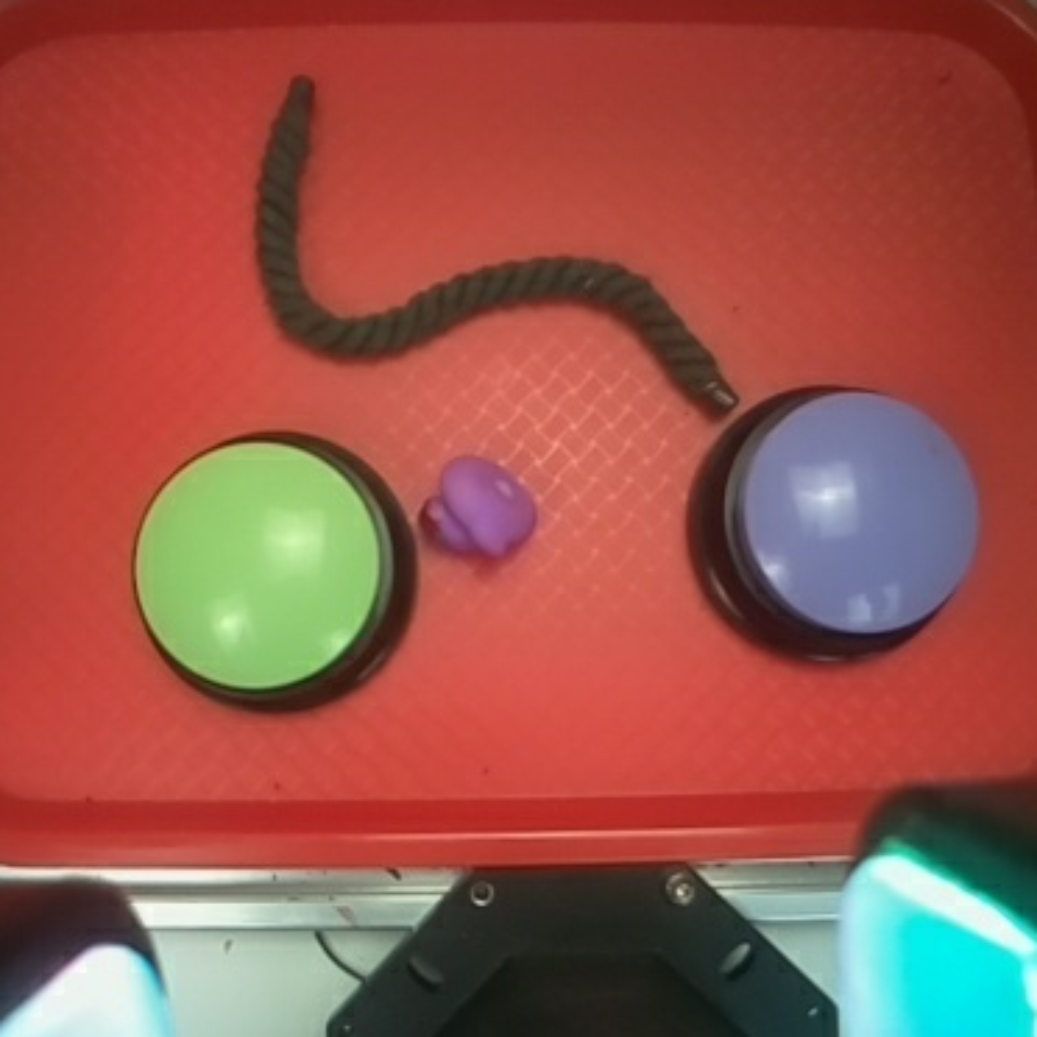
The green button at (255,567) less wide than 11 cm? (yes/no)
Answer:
Yes
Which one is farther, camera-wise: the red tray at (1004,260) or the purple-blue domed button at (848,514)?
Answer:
The red tray
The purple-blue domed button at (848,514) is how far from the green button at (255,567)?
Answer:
About 17.2 cm
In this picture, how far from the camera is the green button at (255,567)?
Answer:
About 26.5 cm
